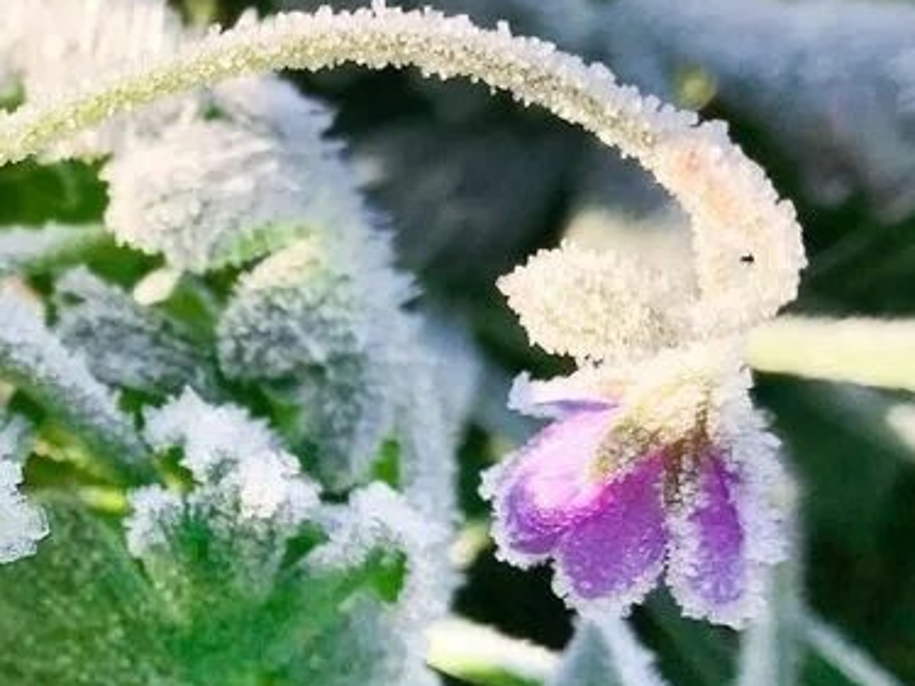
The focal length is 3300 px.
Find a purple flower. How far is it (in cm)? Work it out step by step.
Location: (642, 504)
Opposite edges: (484, 482), (777, 526)
Apparent size = sqrt((777 - 484)^2 + (526 - 482)^2) = 296 px
Real size ≈ 1.2 cm
Distance from the camera = focal length * real size / apparent size = 3300 * 1.2 / 296 = 13.4 cm
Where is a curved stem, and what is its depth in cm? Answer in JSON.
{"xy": [379, 42], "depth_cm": 13.2}
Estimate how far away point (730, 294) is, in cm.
13.2
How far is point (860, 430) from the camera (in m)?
0.202
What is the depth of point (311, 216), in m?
0.156
